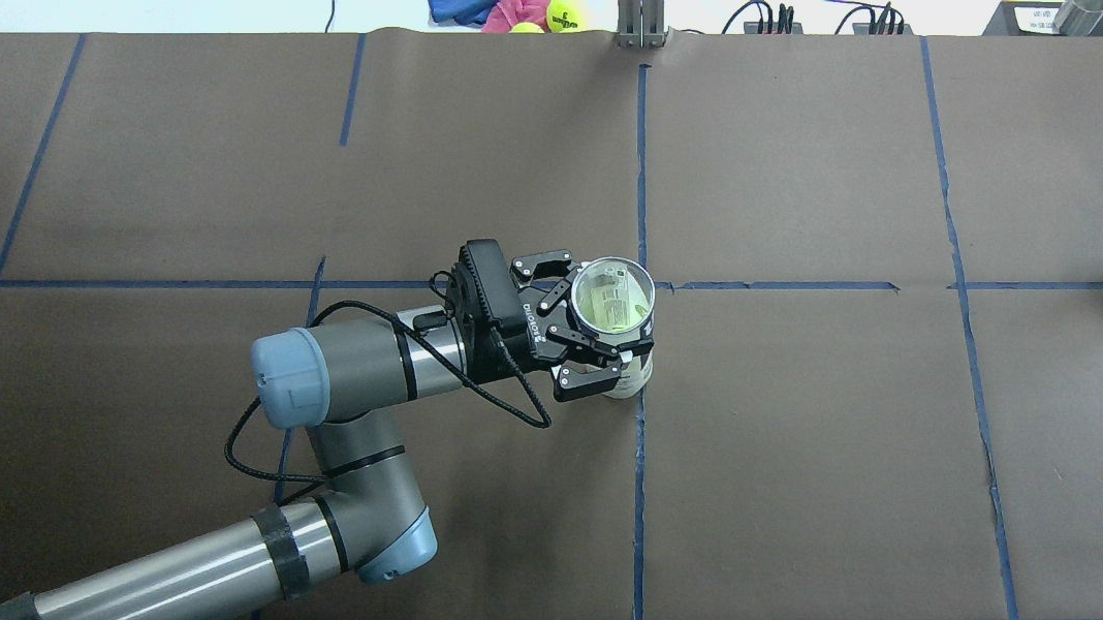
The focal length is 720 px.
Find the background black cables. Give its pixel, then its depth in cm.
(785, 23), 110.6 cm
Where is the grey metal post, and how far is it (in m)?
(640, 23), 0.991 m
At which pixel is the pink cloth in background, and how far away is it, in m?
(507, 13), 1.159 m
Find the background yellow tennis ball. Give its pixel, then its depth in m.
(561, 16), 1.122 m
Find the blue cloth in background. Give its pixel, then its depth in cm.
(442, 12), 117.6 cm
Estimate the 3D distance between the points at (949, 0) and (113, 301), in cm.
131.2
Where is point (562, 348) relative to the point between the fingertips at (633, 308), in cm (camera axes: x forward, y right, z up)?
-5.5, -6.2, -4.1
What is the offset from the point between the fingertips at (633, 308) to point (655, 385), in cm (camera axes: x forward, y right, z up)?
15.2, 2.0, -7.8
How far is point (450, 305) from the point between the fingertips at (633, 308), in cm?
18.5
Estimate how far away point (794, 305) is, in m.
0.891
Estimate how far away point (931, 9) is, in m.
1.203
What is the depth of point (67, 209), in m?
0.928
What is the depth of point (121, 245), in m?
0.907
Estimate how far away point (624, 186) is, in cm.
94.5
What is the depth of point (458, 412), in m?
0.834
